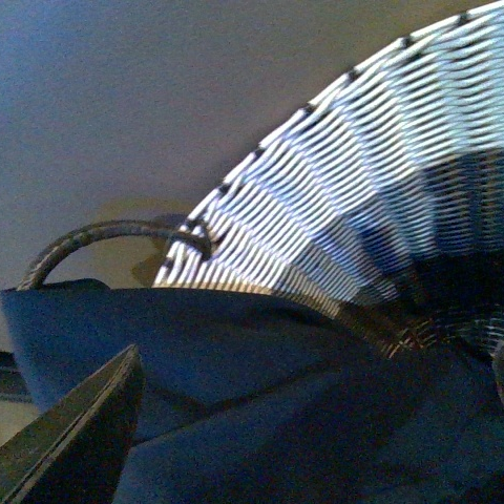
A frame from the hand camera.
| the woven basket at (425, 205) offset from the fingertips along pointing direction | 29 centimetres |
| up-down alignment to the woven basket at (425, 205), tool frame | down 9 centimetres |
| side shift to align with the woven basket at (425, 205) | right 14 centimetres |
